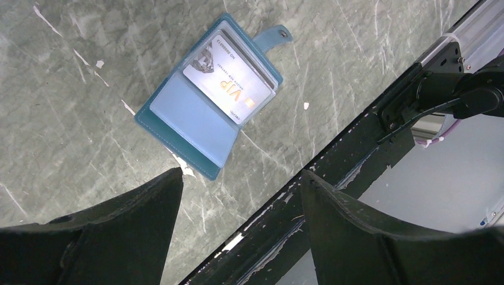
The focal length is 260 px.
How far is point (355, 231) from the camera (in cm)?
7.1
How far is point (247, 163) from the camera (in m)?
0.334
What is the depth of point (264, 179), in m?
0.351
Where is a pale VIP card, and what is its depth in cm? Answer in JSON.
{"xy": [217, 70], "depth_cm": 27.0}
